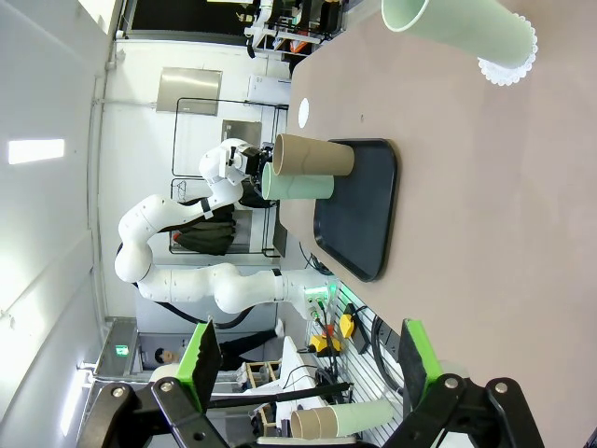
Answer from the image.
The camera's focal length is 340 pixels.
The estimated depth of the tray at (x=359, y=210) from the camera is 2.2 ft.
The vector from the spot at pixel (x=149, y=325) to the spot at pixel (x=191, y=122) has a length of 9.1 ft.
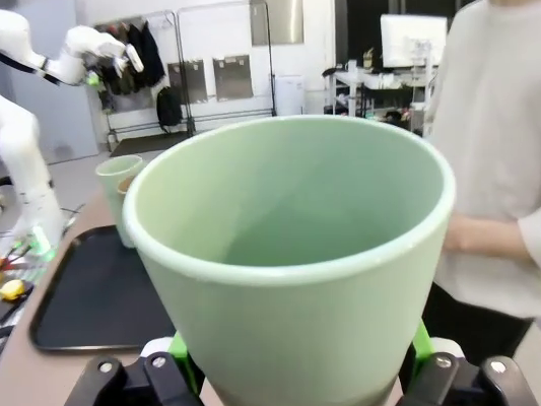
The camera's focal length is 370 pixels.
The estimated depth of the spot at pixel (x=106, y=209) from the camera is 2.7 ft.
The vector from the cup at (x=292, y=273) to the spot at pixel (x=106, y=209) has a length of 2.9 ft.
